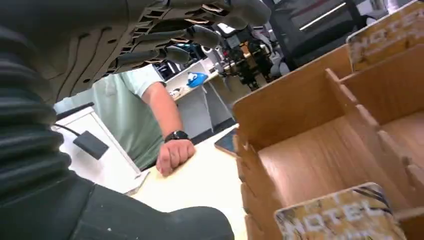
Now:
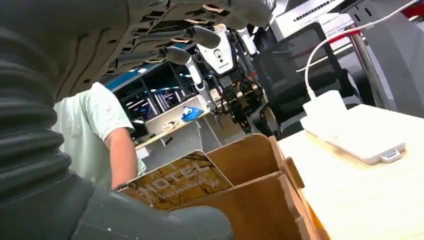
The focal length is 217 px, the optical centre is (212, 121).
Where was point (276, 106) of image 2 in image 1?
[291, 61]
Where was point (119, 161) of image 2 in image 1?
[164, 112]
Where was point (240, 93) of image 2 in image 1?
[248, 53]
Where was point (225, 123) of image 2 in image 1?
[234, 86]
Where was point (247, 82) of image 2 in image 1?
[255, 41]
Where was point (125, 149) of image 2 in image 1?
[166, 102]
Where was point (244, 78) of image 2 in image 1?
[252, 37]
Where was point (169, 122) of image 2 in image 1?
[174, 89]
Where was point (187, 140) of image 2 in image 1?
[192, 107]
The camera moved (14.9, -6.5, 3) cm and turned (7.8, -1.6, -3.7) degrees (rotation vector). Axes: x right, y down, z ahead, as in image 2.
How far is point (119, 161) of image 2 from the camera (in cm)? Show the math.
In image 1: (164, 112)
Lens distortion: small
Corrected for the turn = (164, 112) rotated by (-7.8, 1.6, 3.7) degrees = (170, 139)
Parallax in x = 170 - 119 = 51 px
Pixels from centre = 170 - 212 = -42 px
Depth = (focal length · move right - pixels from centre · move ahead) / parallax = (217 · 14.9 - (-42) · 3) / 51 = (3233.3 - (-126)) / 51 = 3359.3 / 51 = 65.9 cm
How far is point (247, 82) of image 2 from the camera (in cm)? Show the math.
In image 1: (255, 41)
Lens distortion: small
Corrected for the turn = (255, 41) rotated by (-7.8, 1.6, 3.7) degrees = (264, 76)
Parallax in x = 264 - 247 = 17 px
Pixels from centre = 264 - 212 = 52 px
Depth = (focal length · move right - pixels from centre · move ahead) / parallax = (217 · 14.9 - 52 · 3) / 17 = (3233.3 - 156) / 17 = 3077.3 / 17 = 181.0 cm
